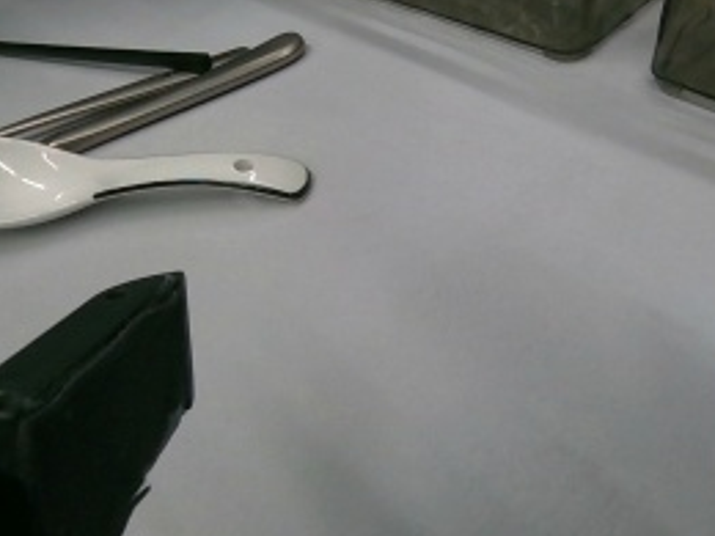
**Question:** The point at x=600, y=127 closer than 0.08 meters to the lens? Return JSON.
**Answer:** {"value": false}

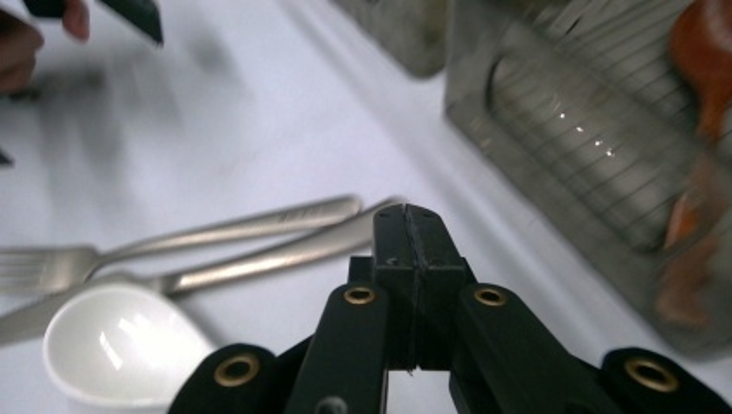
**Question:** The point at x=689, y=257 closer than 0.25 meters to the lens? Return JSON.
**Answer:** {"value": true}

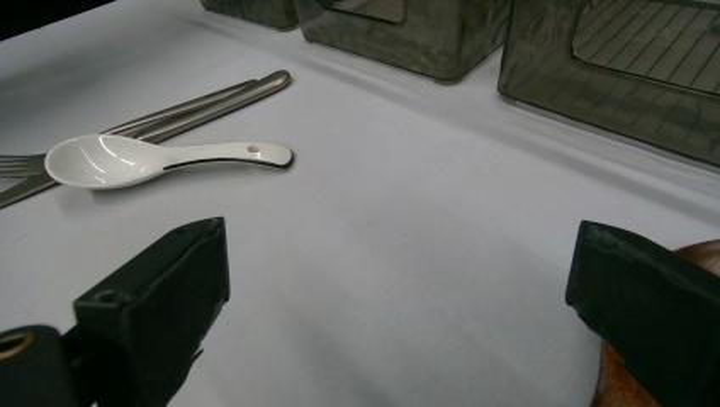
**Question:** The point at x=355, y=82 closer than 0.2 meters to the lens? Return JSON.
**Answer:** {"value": false}

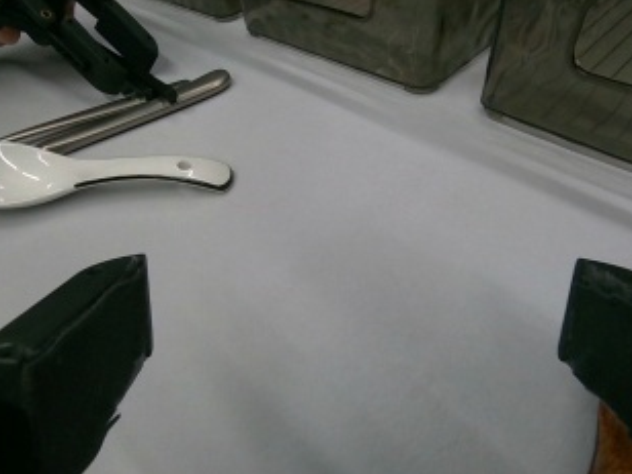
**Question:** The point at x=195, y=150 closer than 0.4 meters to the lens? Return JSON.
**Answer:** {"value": true}

